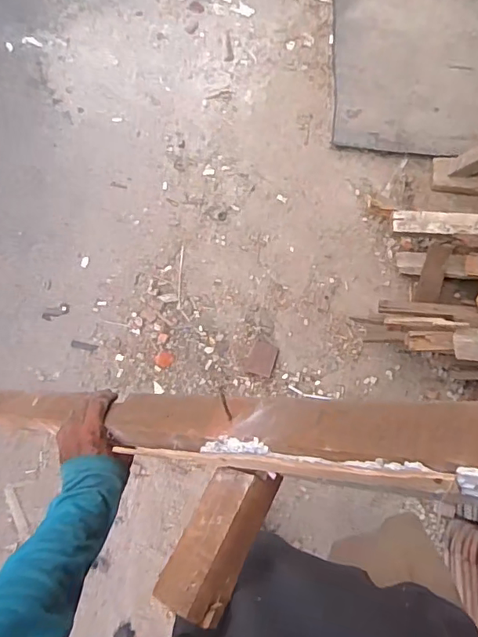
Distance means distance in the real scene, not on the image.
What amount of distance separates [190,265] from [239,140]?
45.0 cm

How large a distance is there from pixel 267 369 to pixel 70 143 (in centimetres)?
94.9

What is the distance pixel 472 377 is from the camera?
4.823 ft

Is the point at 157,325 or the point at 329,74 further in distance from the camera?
the point at 329,74

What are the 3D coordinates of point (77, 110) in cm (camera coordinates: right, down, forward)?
(-51.9, -66.6, 178.1)

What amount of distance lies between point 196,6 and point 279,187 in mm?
767

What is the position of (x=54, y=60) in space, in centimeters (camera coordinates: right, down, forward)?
(-61.2, -85.6, 185.8)

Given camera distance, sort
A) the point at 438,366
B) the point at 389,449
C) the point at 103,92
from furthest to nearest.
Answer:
the point at 103,92, the point at 438,366, the point at 389,449

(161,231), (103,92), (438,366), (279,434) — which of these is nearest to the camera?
(279,434)

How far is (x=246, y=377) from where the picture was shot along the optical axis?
149.3cm

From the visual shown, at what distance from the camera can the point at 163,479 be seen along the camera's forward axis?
1.412 metres

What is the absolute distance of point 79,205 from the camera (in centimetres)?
166.5

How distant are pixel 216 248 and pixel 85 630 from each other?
3.578 ft

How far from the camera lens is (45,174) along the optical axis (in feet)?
5.622

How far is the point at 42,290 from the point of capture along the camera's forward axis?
62.70 inches

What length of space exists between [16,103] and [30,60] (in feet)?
0.559

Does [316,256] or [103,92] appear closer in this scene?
[316,256]

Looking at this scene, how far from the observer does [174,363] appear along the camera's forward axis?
1514 mm

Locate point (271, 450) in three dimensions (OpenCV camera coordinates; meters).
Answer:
(0.030, 0.120, 0.467)

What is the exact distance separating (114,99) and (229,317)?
83.7cm

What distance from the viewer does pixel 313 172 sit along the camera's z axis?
1.671m

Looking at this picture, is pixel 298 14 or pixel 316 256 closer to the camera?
pixel 316 256

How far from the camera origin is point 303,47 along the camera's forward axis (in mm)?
1850
